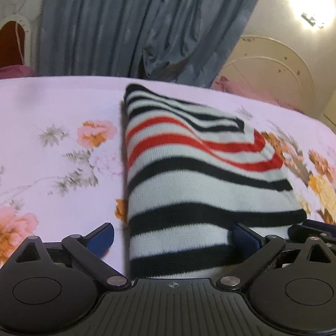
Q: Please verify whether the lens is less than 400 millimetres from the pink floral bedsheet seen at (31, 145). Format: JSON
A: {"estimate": true}
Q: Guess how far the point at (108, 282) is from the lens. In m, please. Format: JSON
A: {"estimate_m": 0.060}
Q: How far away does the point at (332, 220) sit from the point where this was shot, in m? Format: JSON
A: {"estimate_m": 0.252}
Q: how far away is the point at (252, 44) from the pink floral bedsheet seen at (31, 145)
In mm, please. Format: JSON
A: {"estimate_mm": 1735}
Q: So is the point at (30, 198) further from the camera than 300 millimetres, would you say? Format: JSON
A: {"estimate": false}
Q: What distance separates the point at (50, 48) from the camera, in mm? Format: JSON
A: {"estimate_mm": 997}
